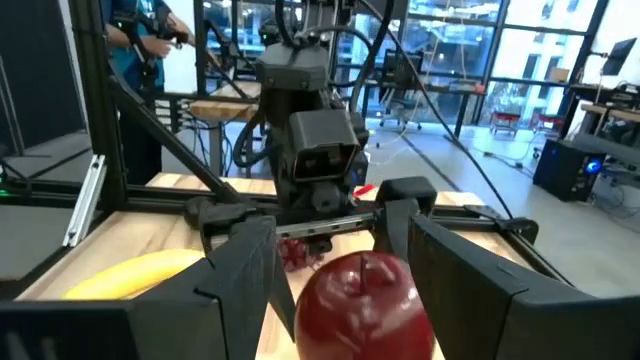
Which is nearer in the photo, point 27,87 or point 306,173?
point 306,173

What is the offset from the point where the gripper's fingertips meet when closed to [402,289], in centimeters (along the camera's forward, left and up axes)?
(6.1, -3.3, -4.1)

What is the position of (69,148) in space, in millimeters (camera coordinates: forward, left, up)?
(3044, 2347, 261)

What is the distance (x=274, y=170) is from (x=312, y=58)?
10.2 centimetres

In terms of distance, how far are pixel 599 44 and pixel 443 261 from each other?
5614 mm

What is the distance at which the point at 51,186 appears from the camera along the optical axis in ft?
2.00

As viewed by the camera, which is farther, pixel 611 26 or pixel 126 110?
pixel 611 26

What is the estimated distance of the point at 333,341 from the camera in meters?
0.16

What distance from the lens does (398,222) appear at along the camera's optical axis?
0.24 meters

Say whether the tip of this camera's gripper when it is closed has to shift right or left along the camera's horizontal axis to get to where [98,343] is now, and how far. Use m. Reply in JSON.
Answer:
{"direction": "left", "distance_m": 0.034}

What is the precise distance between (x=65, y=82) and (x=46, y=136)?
1.942 ft

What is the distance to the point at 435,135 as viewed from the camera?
4.57m

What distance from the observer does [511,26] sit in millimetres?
4042

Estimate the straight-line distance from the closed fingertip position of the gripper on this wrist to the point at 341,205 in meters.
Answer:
0.15

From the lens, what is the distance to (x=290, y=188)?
25.4cm

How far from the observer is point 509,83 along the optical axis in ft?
13.92

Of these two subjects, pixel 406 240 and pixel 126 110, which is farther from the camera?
pixel 126 110

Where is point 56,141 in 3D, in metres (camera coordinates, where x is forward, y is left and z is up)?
(3.164, 2.568, 0.340)

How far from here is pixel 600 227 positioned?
7.848 ft

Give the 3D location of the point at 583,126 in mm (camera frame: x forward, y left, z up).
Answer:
(3108, -2554, 479)

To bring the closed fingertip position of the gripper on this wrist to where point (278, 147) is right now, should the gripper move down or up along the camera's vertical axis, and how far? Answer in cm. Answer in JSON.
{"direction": "up", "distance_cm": 4.4}

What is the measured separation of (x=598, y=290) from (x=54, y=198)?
7.670ft

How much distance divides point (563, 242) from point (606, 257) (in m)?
0.23

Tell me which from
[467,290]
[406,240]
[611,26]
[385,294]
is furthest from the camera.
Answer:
[611,26]

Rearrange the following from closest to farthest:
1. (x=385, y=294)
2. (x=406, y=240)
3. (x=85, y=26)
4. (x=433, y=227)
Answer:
1. (x=433, y=227)
2. (x=385, y=294)
3. (x=406, y=240)
4. (x=85, y=26)

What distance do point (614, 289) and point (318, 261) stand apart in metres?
2.09

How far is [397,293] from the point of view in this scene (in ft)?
0.55
